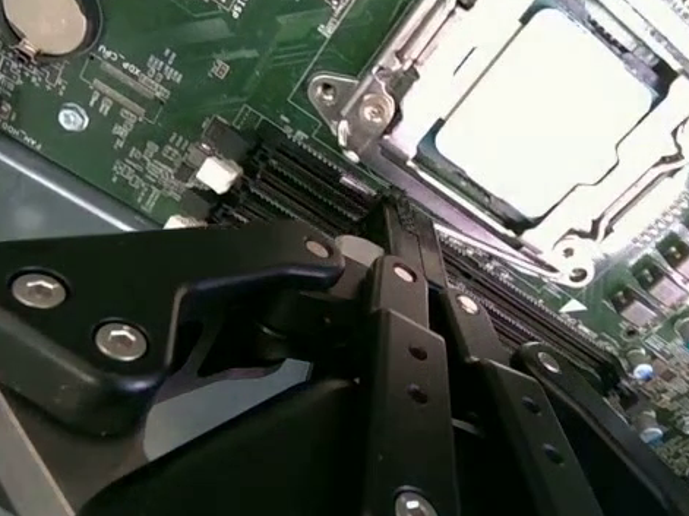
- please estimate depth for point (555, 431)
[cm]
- I'd estimate 9.0 centimeters.
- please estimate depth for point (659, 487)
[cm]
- I'd estimate 9.3 centimeters.
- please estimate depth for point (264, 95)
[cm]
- I'd estimate 15.5 centimeters.
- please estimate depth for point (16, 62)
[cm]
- I'd estimate 15.4 centimeters.
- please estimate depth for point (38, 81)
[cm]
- I'd estimate 15.6 centimeters.
